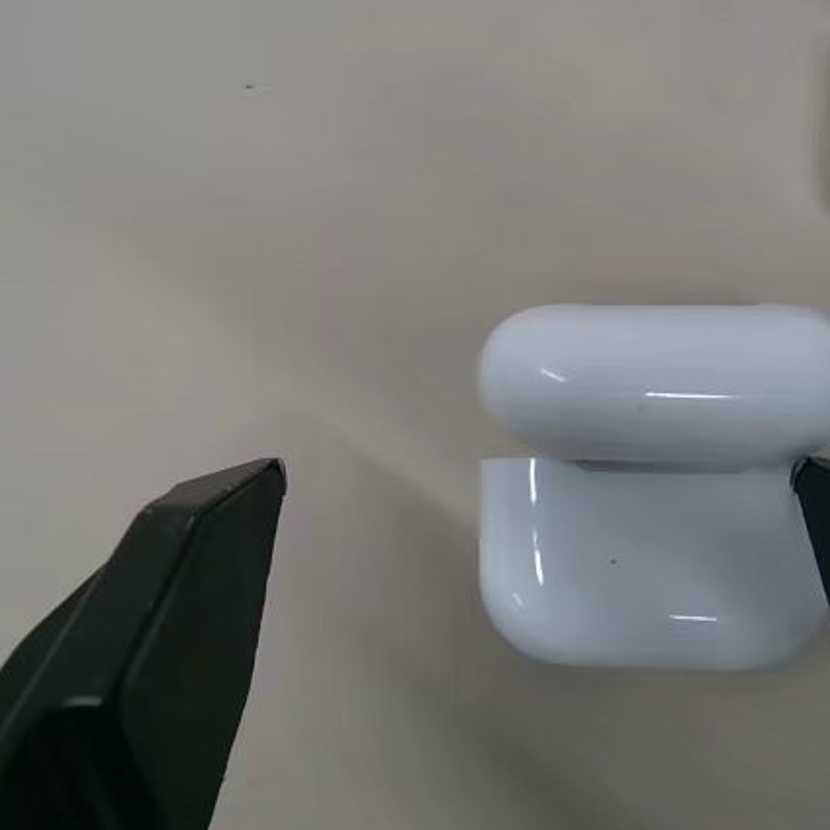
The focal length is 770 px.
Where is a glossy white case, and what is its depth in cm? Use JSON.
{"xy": [646, 543], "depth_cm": 10.2}
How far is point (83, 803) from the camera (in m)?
0.06
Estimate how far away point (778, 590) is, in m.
0.10
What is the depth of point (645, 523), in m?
0.10
